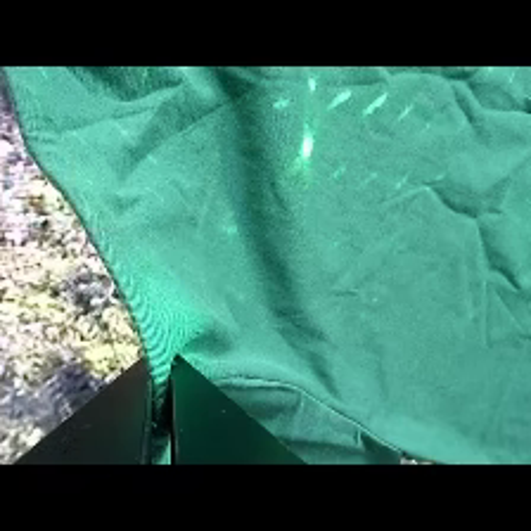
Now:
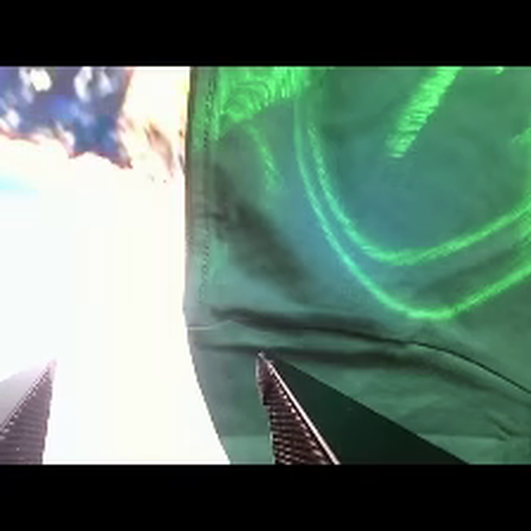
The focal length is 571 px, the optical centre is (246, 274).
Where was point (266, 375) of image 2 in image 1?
on the gripper
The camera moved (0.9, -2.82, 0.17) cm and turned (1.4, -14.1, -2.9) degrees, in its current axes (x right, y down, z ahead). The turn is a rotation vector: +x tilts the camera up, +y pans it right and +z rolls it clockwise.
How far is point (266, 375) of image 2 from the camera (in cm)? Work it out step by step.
In image 1: it moves with the camera, so can't triangulate
Depth ≈ 16.2 cm
